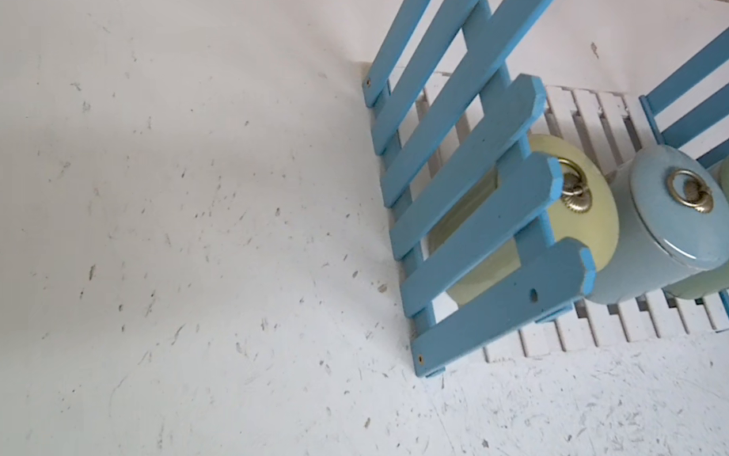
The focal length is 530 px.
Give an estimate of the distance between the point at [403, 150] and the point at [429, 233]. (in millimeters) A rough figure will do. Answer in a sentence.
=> They're about 53 millimetres apart.
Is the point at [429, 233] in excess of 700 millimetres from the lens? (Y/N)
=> N.
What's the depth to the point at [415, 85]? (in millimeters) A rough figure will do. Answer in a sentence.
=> It's about 322 millimetres away.
